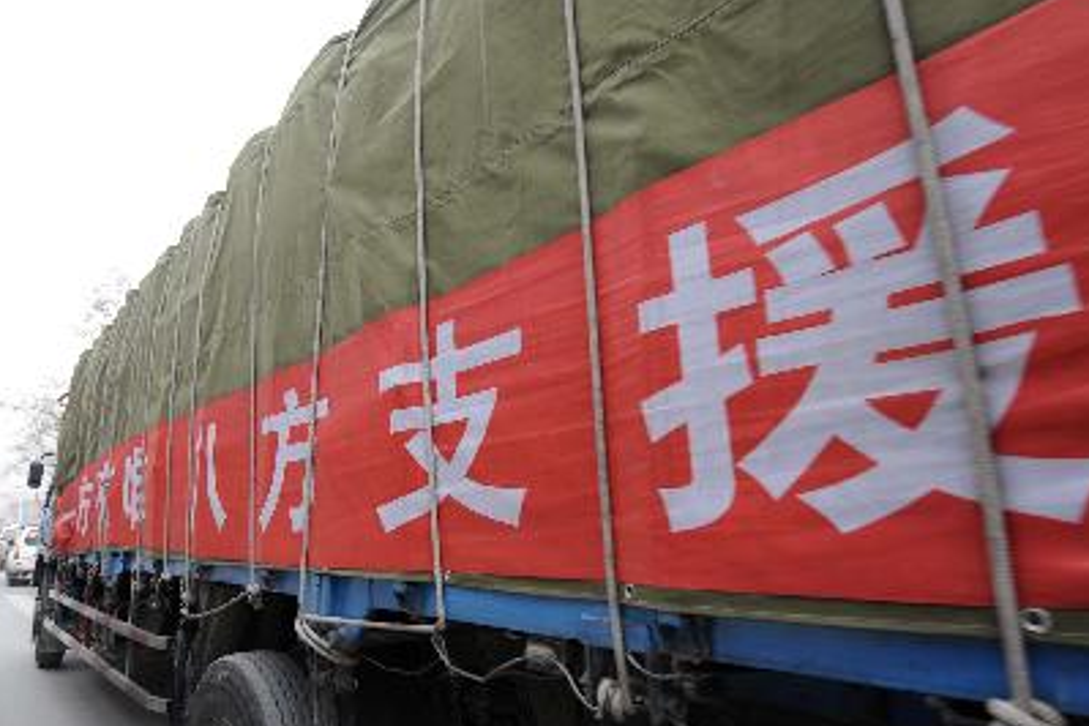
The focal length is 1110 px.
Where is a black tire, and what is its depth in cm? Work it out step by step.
Pixel: (249, 705)
Endpoints: (186, 724), (309, 691)
Size in pixels = sqrt((309 - 186)^2 + (724 - 691)^2) = 127 px
Real size: about 47.5 cm
Depth = focal length * real size / size in pixels = 1110 * 47.5 / 127 = 415.2 cm
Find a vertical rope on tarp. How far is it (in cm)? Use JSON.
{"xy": [424, 301], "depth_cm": 338.3}
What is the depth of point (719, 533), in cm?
231.7
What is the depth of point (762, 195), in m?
2.297
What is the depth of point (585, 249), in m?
2.715
